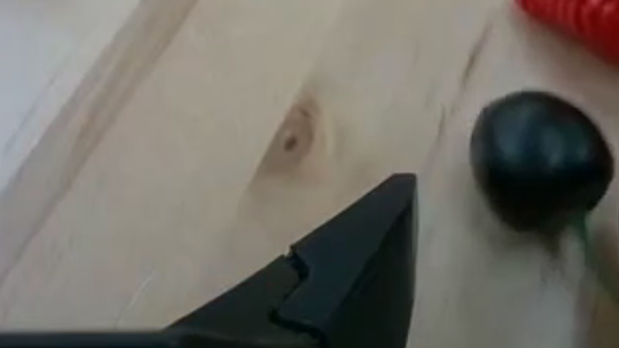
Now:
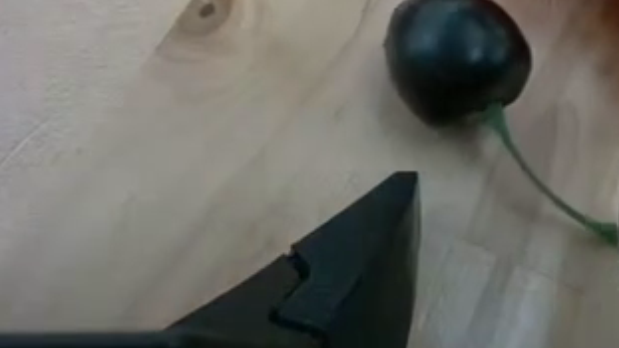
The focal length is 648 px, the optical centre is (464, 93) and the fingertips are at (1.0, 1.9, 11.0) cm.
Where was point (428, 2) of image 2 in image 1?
[505, 111]
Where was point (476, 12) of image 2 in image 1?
[553, 116]
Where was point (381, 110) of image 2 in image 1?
[470, 225]
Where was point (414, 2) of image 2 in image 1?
[492, 113]
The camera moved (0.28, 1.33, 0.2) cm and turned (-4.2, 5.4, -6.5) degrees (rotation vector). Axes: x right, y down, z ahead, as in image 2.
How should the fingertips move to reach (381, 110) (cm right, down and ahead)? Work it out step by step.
Match in image 1: (470, 225)
Lens distortion: small
Corrected for the turn = (470, 225) rotated by (4.2, -5.4, 6.5) degrees = (397, 173)
Disparity in y = 173 - 110 = 63 px
Pixels from centre = 173 - 93 = 80 px
Depth = (focal length * move down - pixels from centre * move ahead) / disparity = (648 * 1.33 - 80 * 0.2) / 63 = (861.84 - 16) / 63 = 845.84 / 63 = 13.4 cm
Right of the camera = (x - centre x) * depth / focal length = (381 - 464) * 13.4 / 648 = -1.7 cm
Down from the camera = (y - centre y) * depth / focal length = (110 - 93) * 13.4 / 648 = 0.4 cm
From the fingertips = (right, down, depth) - fingertips = (-1.7, 0.4, 13.4) - (1.0, 1.9, 11.0) = (-2.7, -1.5, 2.4) cm
Between the fingers? no
